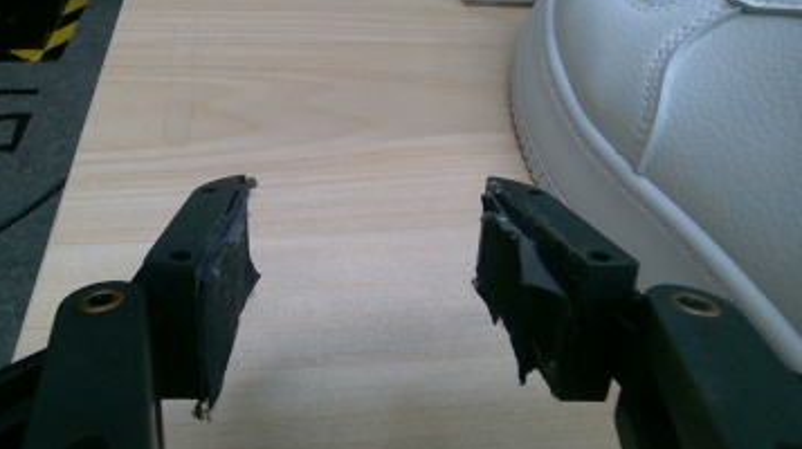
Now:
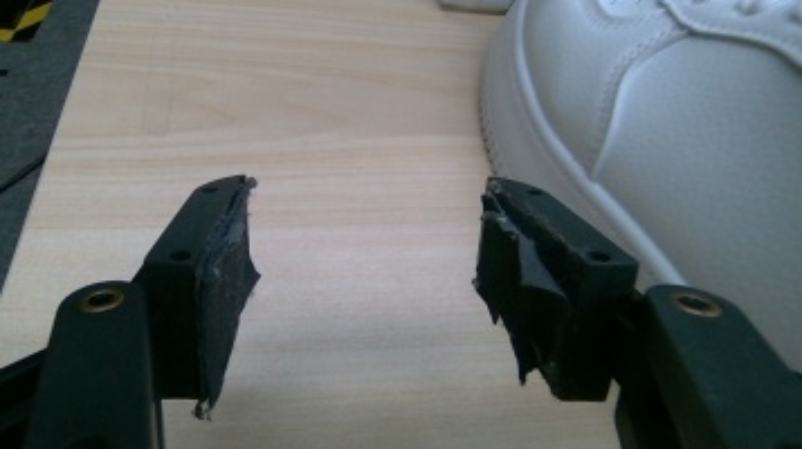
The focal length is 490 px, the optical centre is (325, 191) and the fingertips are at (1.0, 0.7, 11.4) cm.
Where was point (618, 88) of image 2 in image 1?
[664, 74]
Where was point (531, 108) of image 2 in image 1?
[566, 101]
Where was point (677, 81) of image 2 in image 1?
[731, 63]
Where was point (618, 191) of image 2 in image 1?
[669, 186]
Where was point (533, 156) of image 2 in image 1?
[571, 151]
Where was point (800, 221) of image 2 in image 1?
out of view
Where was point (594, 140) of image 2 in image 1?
[639, 131]
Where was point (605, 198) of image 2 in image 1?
[654, 194]
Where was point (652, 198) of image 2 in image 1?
[709, 192]
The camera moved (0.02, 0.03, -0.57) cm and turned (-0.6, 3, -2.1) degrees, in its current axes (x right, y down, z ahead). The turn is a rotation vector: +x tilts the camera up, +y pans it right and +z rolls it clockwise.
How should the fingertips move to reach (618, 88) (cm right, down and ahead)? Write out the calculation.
In image 1: (664, 74)
Lens distortion: small
Without the rotation = (664, 74) rotated by (0.6, -3, 2.1) degrees = (632, 84)
Disparity in x = 632 − 618 = 14 px
Pixels from centre = 632 − 325 = 307 px
Depth = (focal length × move right − pixels from centre × move ahead) / disparity = (490 × 0.02 − 307 × (-0.57)) / 14 = (9.8 − (-174.99)) / 14 = 184.79 / 14 = 13.2 cm
Right of the camera = (x − centre x) × depth / focal length = (618 − 325) × 13.2 / 490 = 7.9 cm
Down from the camera = (y − centre y) × depth / focal length = (88 − 191) × 13.2 / 490 = -2.8 cm
From the fingertips = (right, down, depth) − fingertips = (7.9, -2.8, 13.2) − (1.0, 0.7, 11.4) = (6.9, -3.5, 1.8) cm
Between the fingers? no
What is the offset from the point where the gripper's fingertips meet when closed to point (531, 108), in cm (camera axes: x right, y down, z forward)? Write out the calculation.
In image 1: (566, 101)
Lens distortion: small
Without the rotation = (566, 101) rotated by (0.6, -3, 2.1) degrees = (538, 106)
Disparity in x = 538 − 531 = 7 px, too small to triangulate
Depth by eye ≈ 16.2 cm
Right of the camera = (x − centre x) × depth / focal length = (531 − 325) × 16.2 / 490 = 6.8 cm
Down from the camera = (y − centre y) × depth / focal length = (108 − 191) × 16.2 / 490 = -2.7 cm
From the fingertips = (right, down, depth) − fingertips = (6.8, -2.7, 16.2) − (1.0, 0.7, 11.4) = (5.8, -3.4, 4.8) cm
Between the fingers? no
